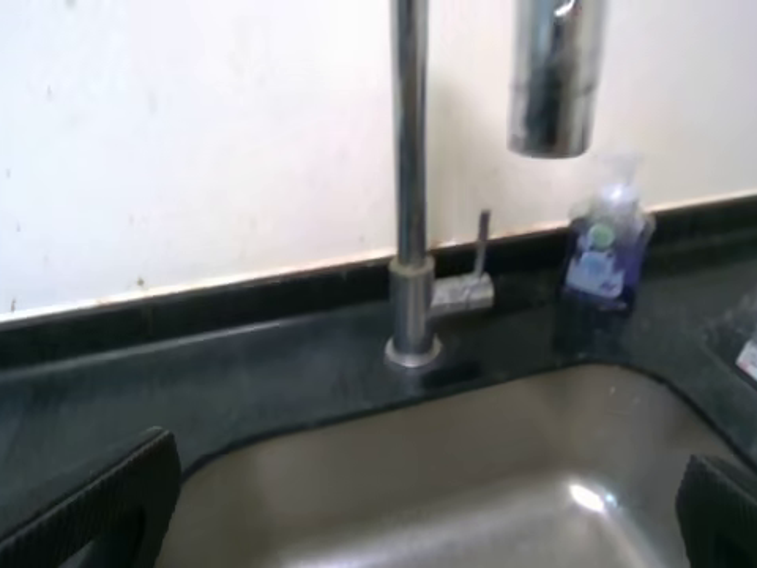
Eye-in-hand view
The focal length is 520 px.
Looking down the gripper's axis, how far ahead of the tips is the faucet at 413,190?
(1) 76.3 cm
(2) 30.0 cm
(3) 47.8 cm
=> 2
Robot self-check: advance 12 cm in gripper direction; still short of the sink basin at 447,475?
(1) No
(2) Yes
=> 2
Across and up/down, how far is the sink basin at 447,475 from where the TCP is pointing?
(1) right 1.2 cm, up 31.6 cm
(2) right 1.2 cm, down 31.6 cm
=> 2
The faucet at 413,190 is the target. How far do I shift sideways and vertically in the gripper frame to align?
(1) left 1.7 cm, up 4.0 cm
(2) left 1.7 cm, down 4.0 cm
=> 2
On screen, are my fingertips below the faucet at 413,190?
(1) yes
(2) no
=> 1
